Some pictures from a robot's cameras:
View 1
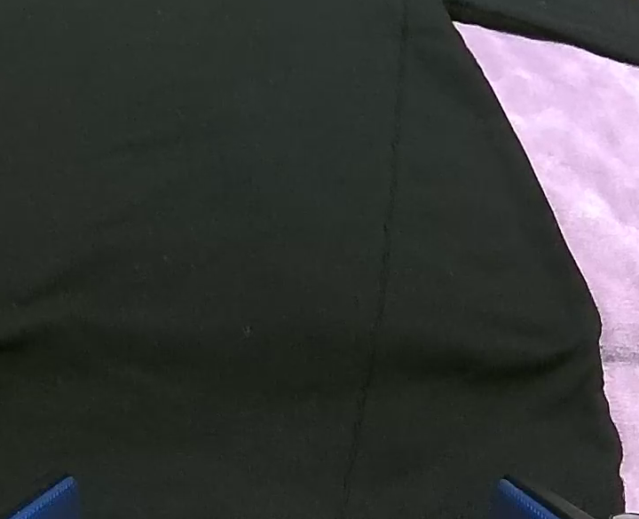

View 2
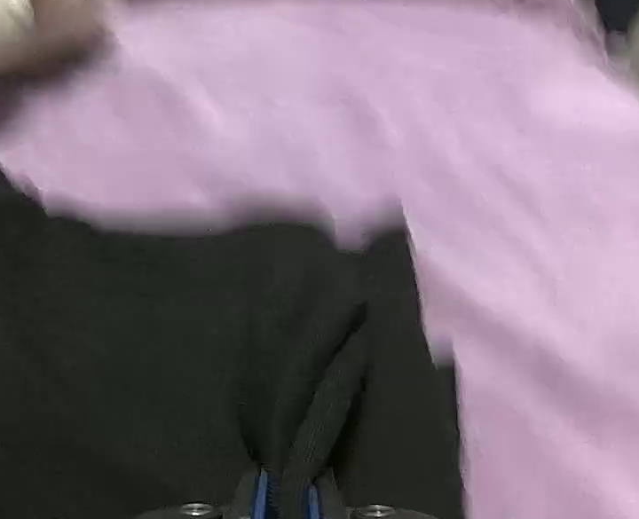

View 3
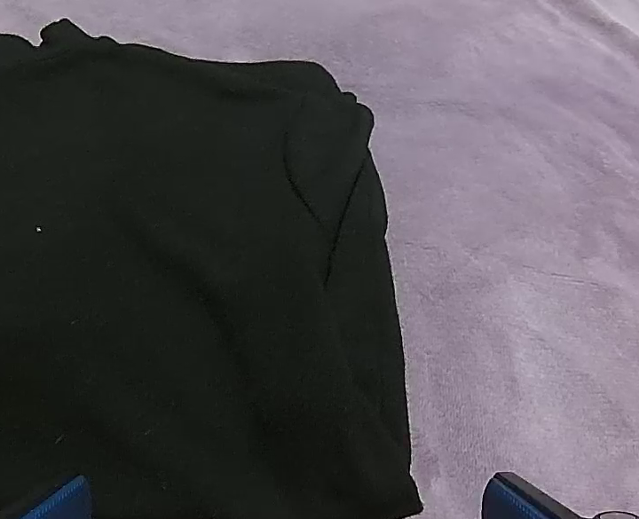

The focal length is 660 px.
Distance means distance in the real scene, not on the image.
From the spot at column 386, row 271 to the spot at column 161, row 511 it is 11 centimetres.
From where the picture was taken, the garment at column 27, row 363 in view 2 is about 19 centimetres away.
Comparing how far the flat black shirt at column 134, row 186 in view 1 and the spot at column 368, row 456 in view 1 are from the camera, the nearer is the spot at column 368, row 456 in view 1.
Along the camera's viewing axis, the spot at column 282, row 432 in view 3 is 20 centimetres out.
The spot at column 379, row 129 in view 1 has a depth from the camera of 30 centimetres.
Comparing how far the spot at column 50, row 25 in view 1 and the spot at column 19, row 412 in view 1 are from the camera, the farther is the spot at column 50, row 25 in view 1.
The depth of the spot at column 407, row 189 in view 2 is 34 centimetres.
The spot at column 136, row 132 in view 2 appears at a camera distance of 38 centimetres.
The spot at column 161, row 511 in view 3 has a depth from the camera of 19 centimetres.
